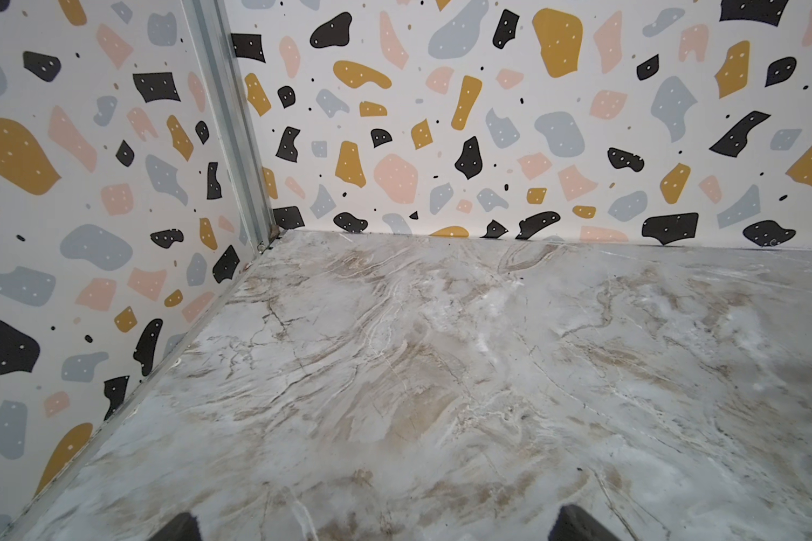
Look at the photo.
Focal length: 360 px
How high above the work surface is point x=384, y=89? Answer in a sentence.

It's 14.0 cm up.

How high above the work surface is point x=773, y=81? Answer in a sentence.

Its height is 13.4 cm.

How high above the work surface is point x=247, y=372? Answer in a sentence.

Its height is 0.0 cm.

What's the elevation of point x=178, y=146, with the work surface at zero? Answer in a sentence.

Its height is 11.9 cm.

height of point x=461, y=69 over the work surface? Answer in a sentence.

Its height is 15.4 cm.

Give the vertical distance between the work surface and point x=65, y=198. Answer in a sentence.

It's 11.9 cm up.

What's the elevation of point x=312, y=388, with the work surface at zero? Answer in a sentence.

Its height is 0.0 cm.

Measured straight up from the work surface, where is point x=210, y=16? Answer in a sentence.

Its height is 21.2 cm.

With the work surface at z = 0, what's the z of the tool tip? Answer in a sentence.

I'd estimate 11.1 cm.

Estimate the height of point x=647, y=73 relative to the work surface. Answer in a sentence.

Its height is 14.4 cm.

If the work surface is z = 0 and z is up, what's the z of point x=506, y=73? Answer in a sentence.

Its height is 14.9 cm.

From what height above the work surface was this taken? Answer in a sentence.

It's 21.0 cm up.

